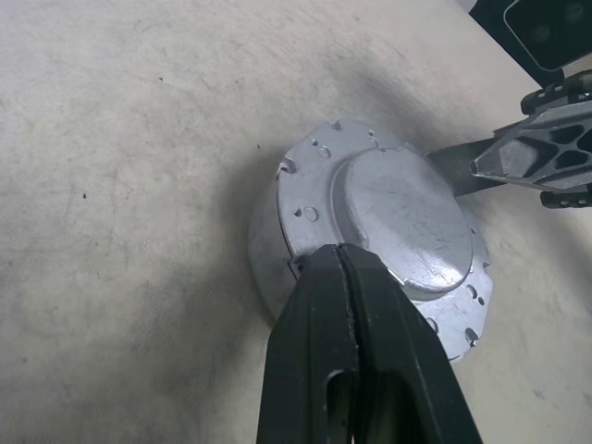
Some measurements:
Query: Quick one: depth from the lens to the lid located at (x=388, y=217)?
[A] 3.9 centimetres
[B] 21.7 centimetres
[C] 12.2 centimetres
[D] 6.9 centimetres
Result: [C] 12.2 centimetres
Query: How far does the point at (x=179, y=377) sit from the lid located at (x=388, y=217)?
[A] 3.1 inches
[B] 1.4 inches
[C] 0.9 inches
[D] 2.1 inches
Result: [A] 3.1 inches
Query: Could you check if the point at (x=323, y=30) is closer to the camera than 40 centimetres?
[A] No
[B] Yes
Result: [B] Yes
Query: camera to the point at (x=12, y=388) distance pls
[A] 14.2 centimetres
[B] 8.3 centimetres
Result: [B] 8.3 centimetres
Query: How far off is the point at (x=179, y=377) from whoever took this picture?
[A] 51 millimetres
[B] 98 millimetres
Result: [B] 98 millimetres
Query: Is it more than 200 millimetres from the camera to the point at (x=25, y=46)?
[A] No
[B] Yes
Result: [A] No
